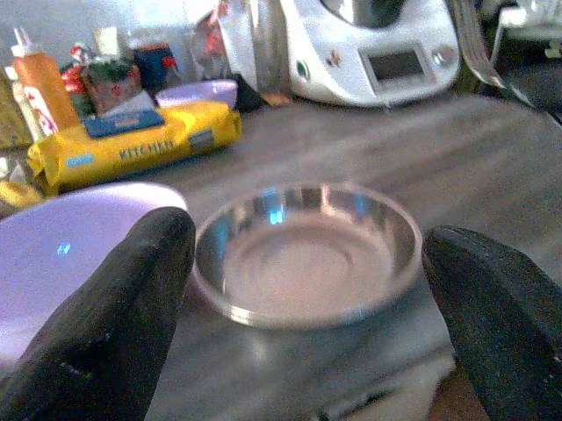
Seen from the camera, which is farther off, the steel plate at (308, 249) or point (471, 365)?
the steel plate at (308, 249)
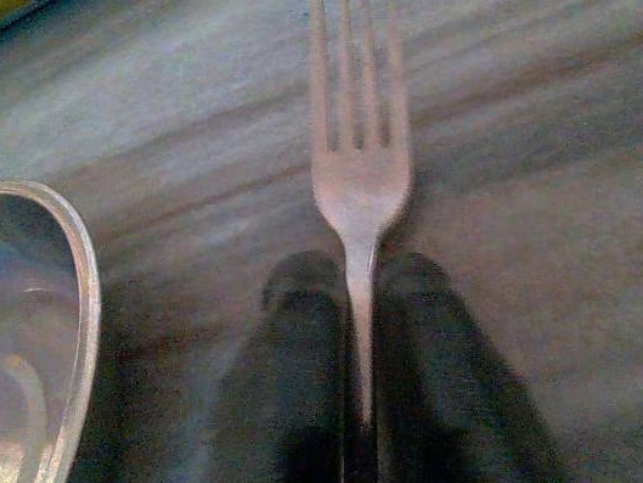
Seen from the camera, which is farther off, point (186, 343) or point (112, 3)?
point (112, 3)
